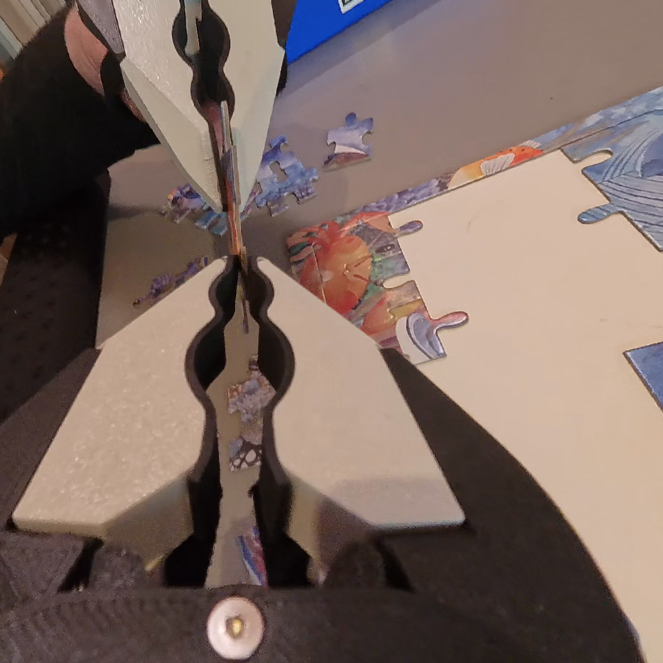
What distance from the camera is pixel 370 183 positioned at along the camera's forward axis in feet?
1.005

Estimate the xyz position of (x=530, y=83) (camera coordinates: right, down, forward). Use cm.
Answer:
(11.9, -15.5, 31.0)

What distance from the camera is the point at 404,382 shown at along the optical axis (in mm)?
92

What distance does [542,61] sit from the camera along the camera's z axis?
319mm

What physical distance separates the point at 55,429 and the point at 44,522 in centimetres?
1.6

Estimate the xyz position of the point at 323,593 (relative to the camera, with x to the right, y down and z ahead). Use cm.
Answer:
(-0.2, 2.9, 5.5)

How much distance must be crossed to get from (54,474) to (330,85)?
404 millimetres

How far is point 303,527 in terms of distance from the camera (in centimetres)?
7.4

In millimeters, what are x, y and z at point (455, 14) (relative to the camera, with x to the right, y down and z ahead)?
(95, -255, 387)

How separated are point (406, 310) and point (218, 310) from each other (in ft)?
0.498

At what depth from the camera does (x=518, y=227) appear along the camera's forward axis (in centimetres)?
25.2

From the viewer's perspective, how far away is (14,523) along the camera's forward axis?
5.8 centimetres

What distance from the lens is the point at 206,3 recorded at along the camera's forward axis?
0.165m

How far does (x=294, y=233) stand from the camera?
0.302 meters

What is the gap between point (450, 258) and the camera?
254 millimetres
